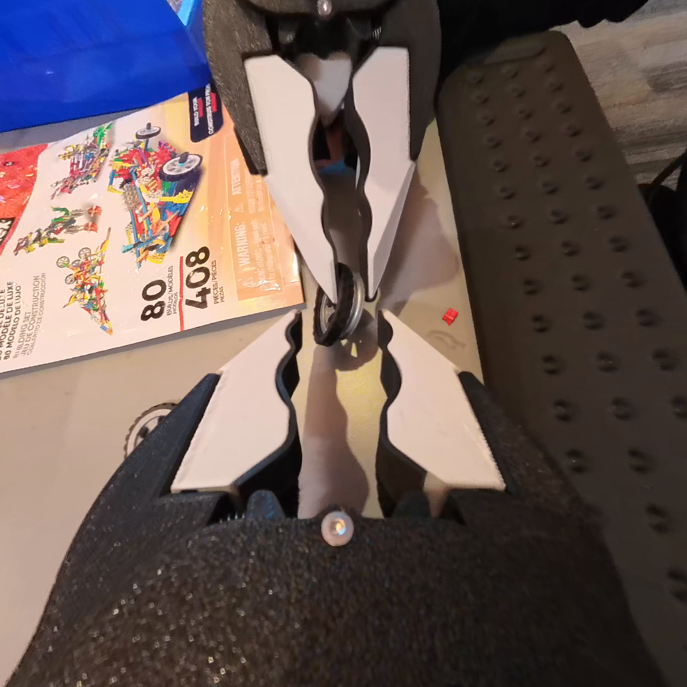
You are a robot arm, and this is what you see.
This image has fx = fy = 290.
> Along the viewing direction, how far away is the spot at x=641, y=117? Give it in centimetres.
That's 112.0 cm.
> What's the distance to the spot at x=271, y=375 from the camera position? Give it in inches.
Around 3.6 in.
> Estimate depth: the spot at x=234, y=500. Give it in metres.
About 0.062 m.
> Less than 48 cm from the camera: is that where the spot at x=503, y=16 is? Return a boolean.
true
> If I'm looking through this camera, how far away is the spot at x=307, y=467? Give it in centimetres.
Looks like 16.2 cm.
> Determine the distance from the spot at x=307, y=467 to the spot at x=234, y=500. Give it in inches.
Close to 4.2 in.
